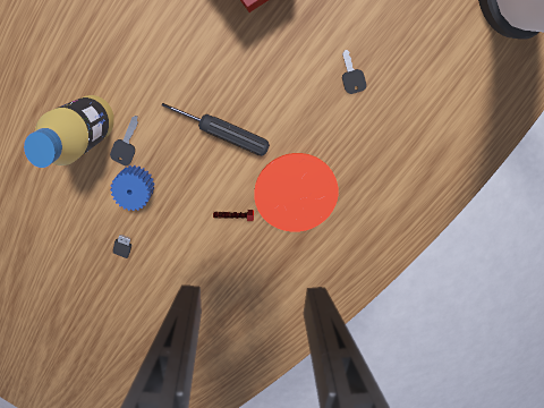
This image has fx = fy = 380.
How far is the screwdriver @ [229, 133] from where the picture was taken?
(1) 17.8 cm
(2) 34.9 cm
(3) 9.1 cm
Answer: 2
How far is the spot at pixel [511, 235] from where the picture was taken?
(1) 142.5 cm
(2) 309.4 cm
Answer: 1
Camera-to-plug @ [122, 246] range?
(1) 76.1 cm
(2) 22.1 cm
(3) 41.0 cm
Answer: 3
